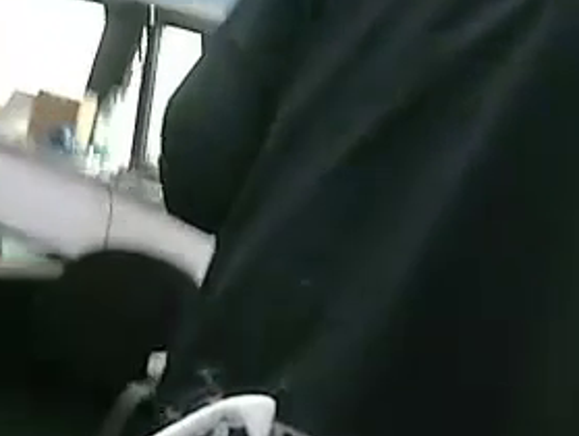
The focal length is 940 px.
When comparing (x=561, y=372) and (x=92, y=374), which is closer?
(x=561, y=372)

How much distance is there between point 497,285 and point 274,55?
258 mm

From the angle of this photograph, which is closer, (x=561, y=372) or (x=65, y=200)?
(x=561, y=372)

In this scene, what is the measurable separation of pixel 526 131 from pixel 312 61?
0.176 meters

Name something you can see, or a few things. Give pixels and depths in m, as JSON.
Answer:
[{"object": "shirt", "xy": [430, 204], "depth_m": 0.660}]

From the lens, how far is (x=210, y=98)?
77.2cm

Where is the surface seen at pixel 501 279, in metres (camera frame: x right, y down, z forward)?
(0.150, 0.043, 0.660)

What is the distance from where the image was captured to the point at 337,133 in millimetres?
694

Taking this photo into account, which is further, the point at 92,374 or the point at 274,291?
the point at 92,374

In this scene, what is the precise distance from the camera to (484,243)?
2.159 ft

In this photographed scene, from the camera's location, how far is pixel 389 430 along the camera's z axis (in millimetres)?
655

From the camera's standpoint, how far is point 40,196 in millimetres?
1870

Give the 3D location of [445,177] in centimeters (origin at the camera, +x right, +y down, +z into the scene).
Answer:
(10.9, -2.8, 66.0)

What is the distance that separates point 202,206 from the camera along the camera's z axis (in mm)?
784

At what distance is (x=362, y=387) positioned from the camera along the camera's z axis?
65.4 centimetres

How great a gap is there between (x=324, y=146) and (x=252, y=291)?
4.77 inches

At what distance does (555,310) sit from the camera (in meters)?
0.668

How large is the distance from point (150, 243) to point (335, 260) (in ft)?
3.751
